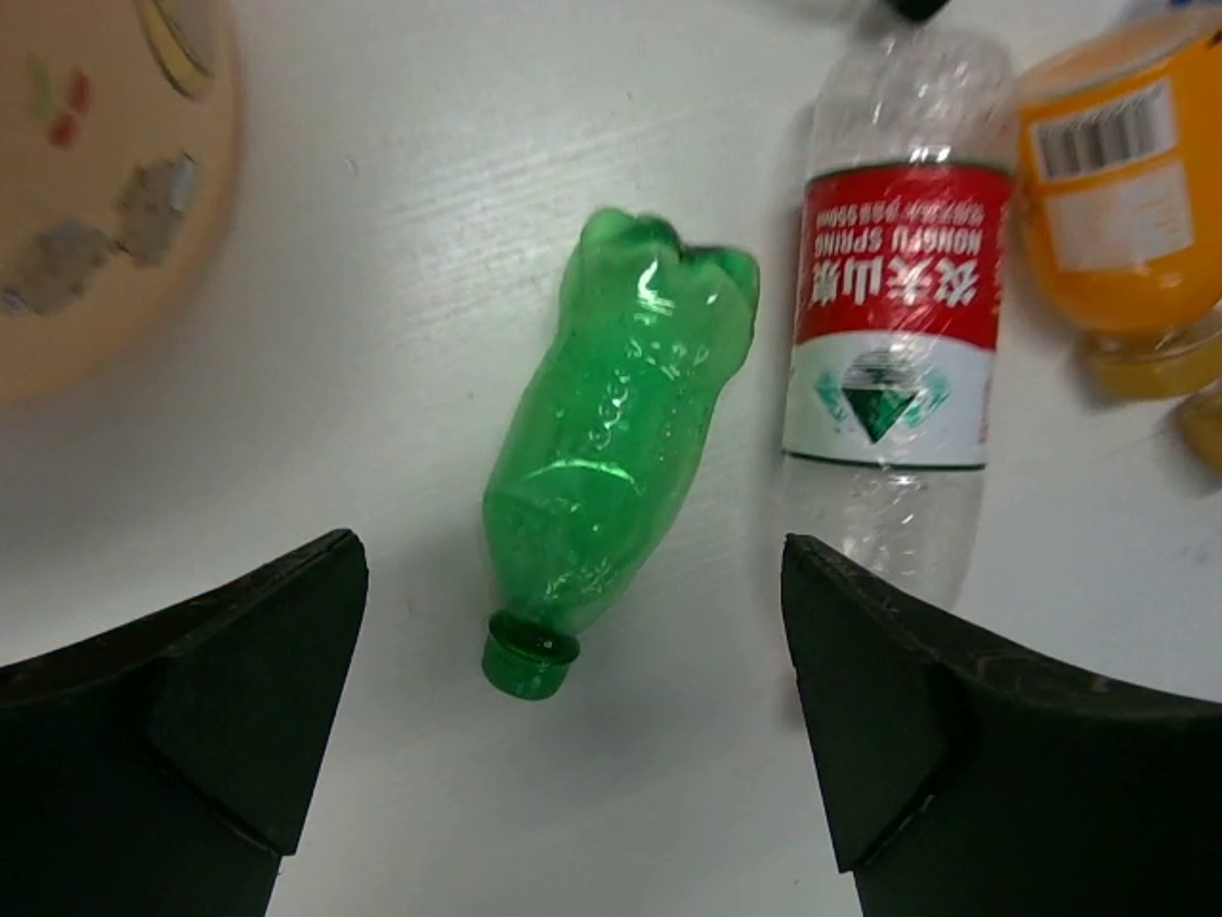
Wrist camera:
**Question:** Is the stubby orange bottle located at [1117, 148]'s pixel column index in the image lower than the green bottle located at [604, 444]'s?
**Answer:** no

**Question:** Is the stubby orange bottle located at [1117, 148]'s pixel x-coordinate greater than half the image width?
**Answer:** yes

